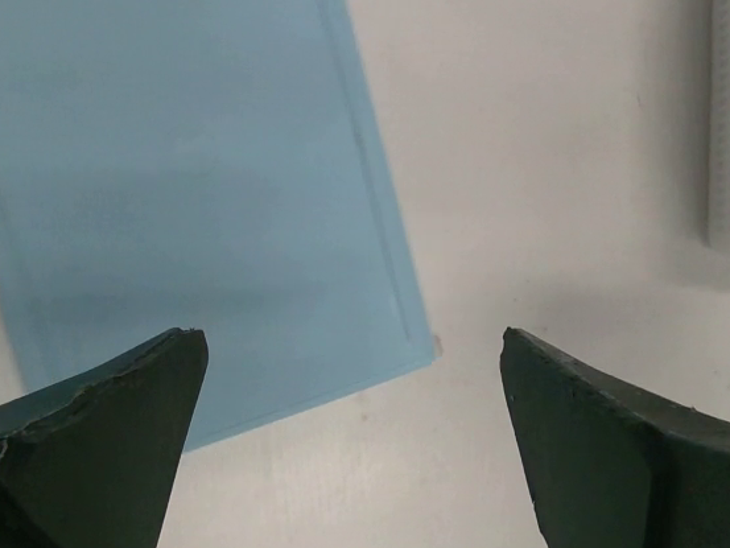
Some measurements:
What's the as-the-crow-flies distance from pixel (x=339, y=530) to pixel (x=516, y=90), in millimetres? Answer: About 337 mm.
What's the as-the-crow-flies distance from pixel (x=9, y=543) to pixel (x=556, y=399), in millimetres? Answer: About 98 mm.
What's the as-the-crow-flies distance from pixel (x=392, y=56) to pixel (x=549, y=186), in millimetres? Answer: About 153 mm.
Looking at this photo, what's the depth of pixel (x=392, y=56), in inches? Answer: About 14 in.
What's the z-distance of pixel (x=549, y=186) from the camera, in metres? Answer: About 0.40 m.
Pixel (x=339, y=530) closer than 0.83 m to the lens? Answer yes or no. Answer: Yes.
